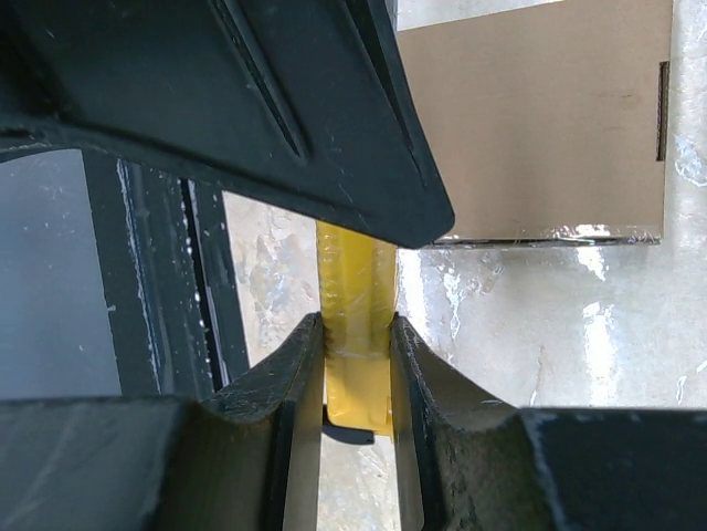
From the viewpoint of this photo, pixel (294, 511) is 3.0 inches away.
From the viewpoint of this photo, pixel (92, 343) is 17.1 inches away.
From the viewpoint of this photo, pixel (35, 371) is 18.6 inches away.
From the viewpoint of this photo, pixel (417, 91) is 10.5 inches away.
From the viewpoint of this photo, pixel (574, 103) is 9.2 inches away.
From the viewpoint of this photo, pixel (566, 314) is 11.0 inches away.
